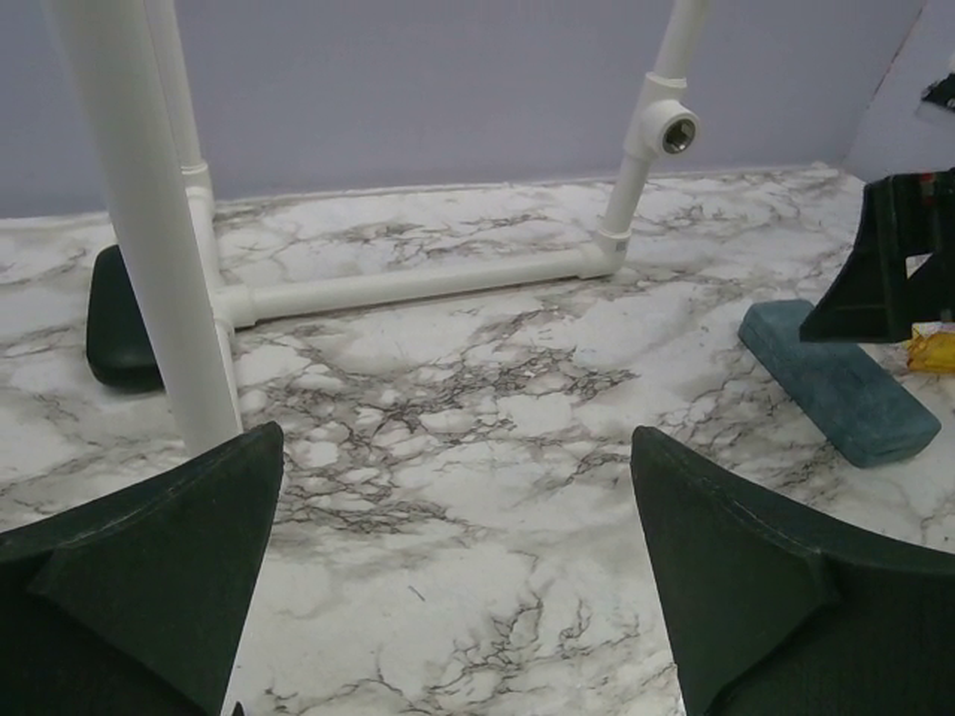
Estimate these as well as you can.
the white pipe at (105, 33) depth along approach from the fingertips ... 9.0 cm.
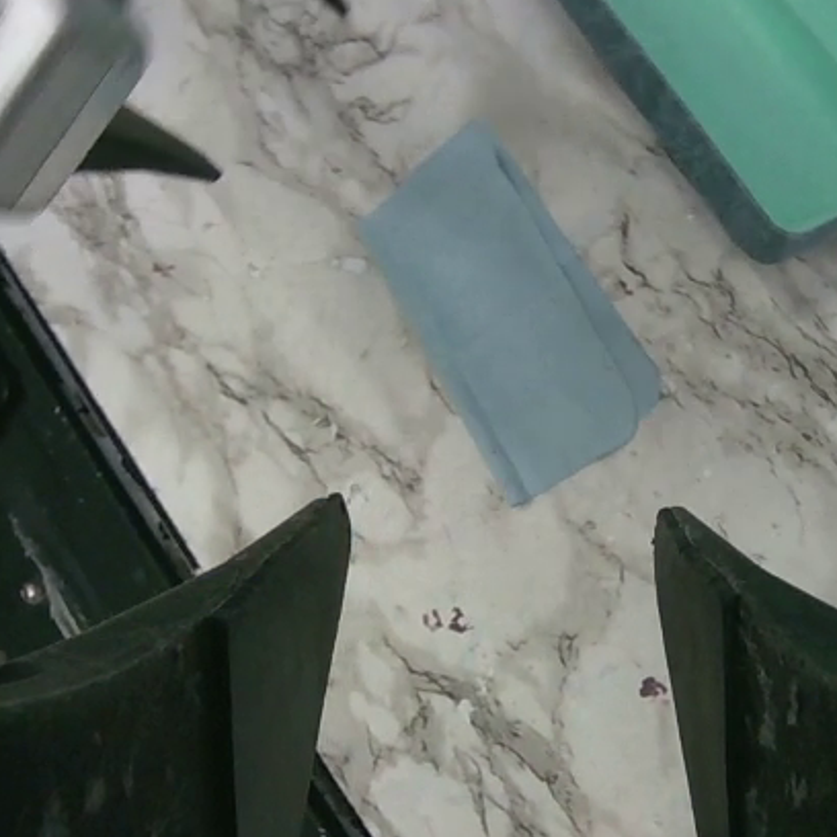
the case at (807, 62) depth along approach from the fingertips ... 17.5 cm.
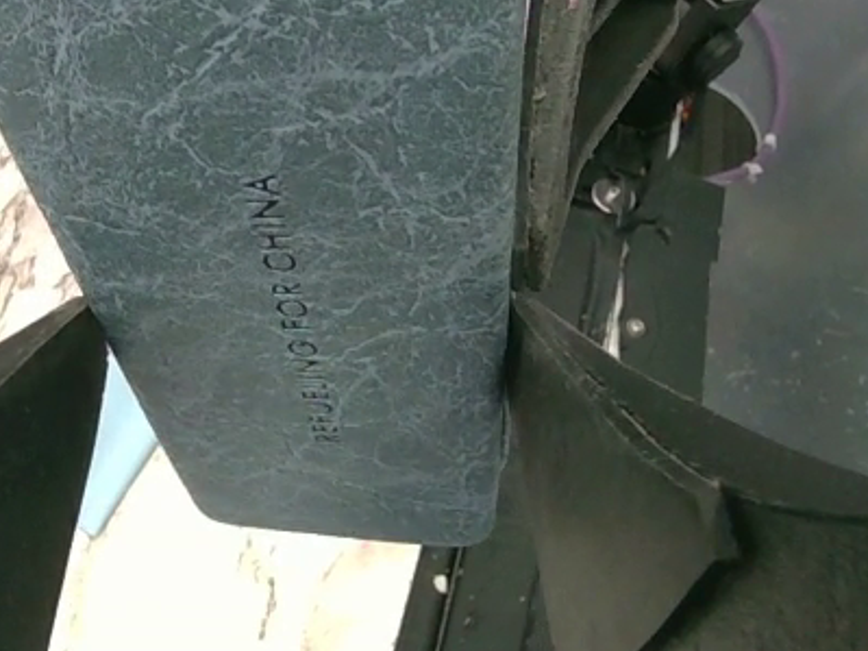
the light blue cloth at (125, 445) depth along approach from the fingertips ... 12.3 cm.
